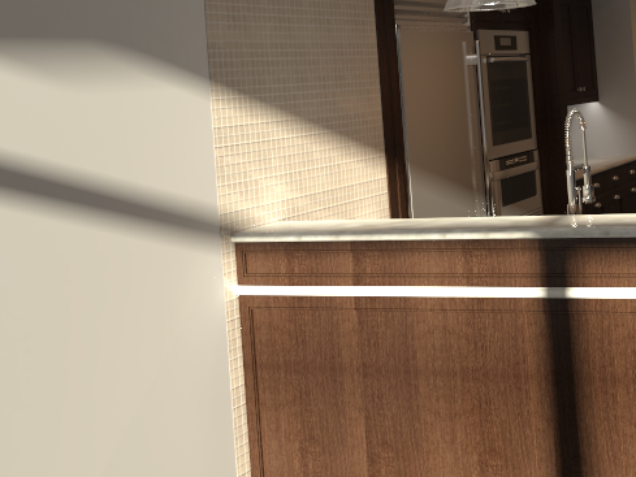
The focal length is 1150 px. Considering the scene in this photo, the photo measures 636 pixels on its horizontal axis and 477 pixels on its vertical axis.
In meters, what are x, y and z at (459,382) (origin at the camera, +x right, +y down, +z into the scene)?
(0.46, 0.46, 3.77)

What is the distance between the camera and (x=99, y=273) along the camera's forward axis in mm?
3551

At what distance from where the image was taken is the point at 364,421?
3974mm

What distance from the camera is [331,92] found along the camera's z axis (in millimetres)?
4693

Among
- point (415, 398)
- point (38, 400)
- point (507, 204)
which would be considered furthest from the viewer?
point (507, 204)

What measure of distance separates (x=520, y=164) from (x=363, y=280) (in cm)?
281

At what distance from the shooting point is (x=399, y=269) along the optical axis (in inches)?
150

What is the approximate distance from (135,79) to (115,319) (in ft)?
2.41

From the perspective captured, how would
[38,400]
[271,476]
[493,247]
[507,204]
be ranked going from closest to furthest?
[38,400] → [493,247] → [271,476] → [507,204]

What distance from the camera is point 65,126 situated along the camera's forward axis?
341cm

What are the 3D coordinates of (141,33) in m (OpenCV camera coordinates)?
(-0.56, -0.65, 3.69)

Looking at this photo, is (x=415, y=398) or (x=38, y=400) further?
(x=415, y=398)

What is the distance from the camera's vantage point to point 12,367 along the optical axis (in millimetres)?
3273

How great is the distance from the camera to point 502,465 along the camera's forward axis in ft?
12.3

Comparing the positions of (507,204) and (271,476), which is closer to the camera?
(271,476)

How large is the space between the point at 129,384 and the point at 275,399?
2.11 ft

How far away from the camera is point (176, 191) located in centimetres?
385

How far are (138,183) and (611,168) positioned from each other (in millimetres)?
5010

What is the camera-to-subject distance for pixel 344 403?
13.1ft

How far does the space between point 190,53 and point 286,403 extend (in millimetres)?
1247

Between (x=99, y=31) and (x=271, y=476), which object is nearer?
(x=99, y=31)

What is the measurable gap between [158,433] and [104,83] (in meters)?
1.11

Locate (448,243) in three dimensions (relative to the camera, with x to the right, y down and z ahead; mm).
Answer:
(416, 18, 3707)
